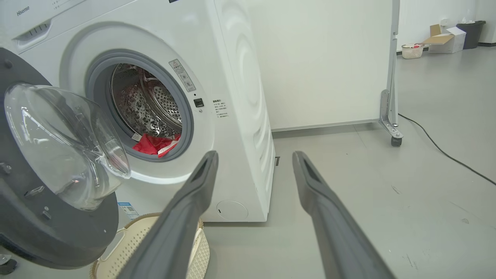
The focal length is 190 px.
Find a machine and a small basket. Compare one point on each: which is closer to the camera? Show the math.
Machine: at (154, 56), depth ≈ 40.9 cm
Small basket: at (410, 53), depth ≈ 186.1 cm
Compare the depths: 40.9 < 186.1
Closer: machine
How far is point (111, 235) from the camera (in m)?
0.36
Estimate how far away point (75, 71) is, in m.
0.46
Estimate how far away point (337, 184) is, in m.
0.68
